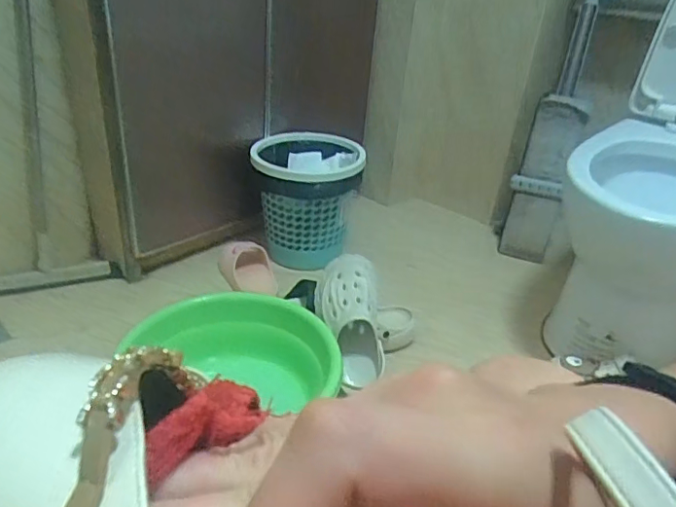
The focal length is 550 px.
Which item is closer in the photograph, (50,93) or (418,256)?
(50,93)

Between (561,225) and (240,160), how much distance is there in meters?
0.811

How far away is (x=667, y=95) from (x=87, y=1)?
1111mm

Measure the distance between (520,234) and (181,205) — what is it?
84.7 centimetres

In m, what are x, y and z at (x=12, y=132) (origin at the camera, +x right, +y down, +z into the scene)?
(-0.643, -0.238, 1.055)

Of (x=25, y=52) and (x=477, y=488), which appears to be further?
(x=25, y=52)

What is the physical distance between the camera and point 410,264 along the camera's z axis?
4.385 ft

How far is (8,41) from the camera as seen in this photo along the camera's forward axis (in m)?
0.997

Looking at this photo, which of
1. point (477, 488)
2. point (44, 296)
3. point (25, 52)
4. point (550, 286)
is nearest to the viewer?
point (477, 488)

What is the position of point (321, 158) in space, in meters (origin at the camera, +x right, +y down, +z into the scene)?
(-0.042, -0.239, 1.379)

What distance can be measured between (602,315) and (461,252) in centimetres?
43.2

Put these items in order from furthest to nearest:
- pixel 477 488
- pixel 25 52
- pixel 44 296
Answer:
pixel 44 296 → pixel 25 52 → pixel 477 488

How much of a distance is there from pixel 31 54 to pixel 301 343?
0.750 meters

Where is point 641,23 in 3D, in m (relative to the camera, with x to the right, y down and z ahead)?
(0.717, -0.542, 1.349)

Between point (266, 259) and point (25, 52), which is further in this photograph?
point (266, 259)

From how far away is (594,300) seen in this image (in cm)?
104.0

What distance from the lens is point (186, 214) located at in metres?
1.315

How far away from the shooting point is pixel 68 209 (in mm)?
1176

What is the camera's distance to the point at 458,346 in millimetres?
1117

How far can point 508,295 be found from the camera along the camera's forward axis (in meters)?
1.311

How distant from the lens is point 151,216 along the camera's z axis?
1.315m

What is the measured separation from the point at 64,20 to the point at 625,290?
3.728 feet

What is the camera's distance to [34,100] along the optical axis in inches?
41.77
